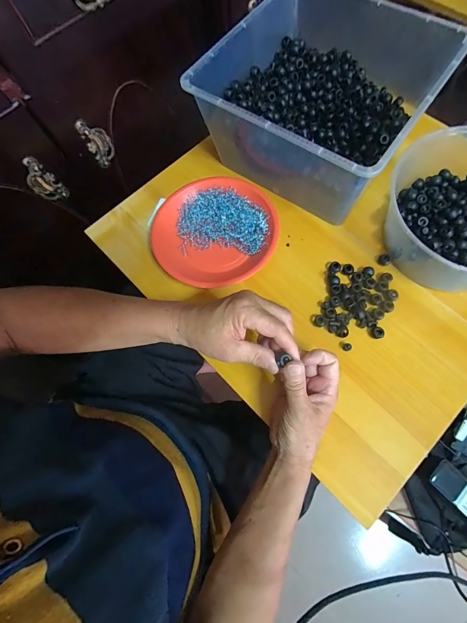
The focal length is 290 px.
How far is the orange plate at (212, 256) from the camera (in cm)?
46.6
